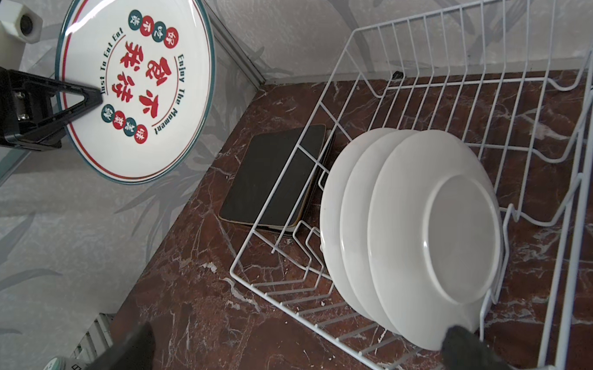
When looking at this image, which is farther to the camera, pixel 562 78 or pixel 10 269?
pixel 10 269

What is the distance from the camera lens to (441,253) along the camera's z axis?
0.844ft

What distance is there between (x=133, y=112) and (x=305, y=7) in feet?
1.48

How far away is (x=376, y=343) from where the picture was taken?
37.2cm

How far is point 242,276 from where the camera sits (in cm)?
54.4

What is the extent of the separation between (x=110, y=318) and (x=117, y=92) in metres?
0.65

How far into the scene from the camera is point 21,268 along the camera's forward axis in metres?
0.61

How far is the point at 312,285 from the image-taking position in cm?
45.8

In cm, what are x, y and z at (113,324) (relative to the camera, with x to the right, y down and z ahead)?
(-42.1, 30.0, 68.2)

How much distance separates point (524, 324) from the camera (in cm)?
30.6

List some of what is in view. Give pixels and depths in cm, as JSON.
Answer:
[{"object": "dish rack", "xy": [474, 5], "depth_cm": 43.2}, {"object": "round white plate", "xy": [134, 66], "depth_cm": 29.2}]

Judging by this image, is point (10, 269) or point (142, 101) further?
point (10, 269)

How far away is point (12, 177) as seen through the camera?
574mm

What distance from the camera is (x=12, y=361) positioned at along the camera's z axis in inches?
24.93

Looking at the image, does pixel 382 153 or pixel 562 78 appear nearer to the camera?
pixel 382 153

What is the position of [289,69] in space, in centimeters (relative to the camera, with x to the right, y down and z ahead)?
(-2.1, -30.3, 80.5)

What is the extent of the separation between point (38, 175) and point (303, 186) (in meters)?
0.55
